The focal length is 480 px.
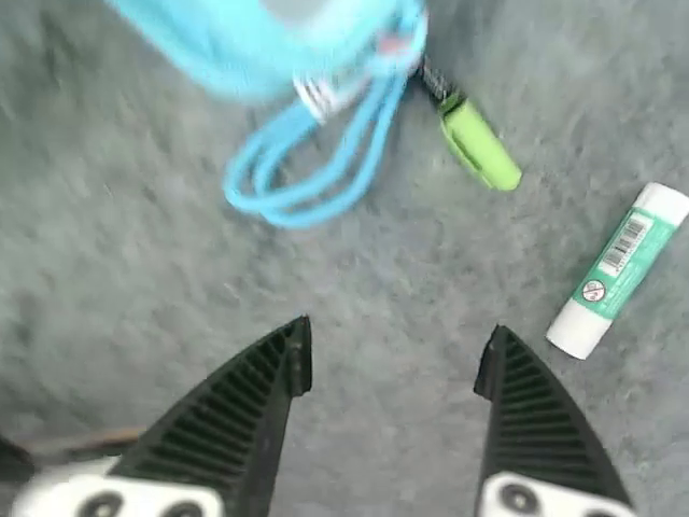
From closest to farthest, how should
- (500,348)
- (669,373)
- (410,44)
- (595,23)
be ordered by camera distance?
(500,348)
(410,44)
(595,23)
(669,373)

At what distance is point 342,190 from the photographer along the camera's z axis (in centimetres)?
20.9

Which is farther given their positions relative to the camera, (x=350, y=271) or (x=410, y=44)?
(x=350, y=271)

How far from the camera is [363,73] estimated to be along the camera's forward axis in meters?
0.19

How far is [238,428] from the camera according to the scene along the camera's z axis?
91 millimetres

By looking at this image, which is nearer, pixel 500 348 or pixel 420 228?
pixel 500 348

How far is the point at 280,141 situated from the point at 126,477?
0.15 metres

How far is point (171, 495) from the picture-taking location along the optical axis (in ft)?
0.23

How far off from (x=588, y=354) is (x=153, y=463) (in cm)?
21.7

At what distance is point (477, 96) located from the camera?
20.4 cm

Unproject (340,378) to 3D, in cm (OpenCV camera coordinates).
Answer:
(-0.7, 5.7, 23.2)

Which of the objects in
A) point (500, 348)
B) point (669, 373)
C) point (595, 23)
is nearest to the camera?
point (500, 348)

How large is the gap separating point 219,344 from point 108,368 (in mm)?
51

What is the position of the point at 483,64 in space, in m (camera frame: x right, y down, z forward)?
(0.053, -0.080, 0.201)

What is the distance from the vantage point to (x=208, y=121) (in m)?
0.20

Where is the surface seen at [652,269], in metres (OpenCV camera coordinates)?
(0.141, 0.005, 0.230)

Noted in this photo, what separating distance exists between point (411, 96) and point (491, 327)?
0.369 ft

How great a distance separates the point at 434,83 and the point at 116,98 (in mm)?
127

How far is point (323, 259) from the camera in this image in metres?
0.22

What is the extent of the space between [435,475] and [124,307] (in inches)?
6.78

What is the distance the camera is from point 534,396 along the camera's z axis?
3.95 inches

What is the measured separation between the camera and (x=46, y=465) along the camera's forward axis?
0.23m

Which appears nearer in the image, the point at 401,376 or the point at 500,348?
the point at 500,348
